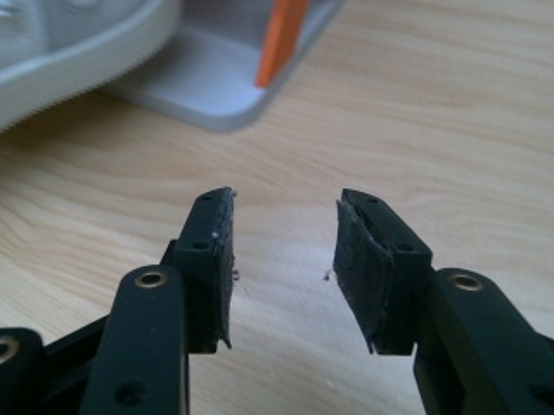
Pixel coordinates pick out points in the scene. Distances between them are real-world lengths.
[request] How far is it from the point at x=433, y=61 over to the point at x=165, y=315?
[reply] 237 mm
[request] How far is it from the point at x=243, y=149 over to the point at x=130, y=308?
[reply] 143 mm
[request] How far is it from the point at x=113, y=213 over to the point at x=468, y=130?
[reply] 187 mm
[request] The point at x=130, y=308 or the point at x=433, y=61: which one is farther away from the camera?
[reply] The point at x=433, y=61
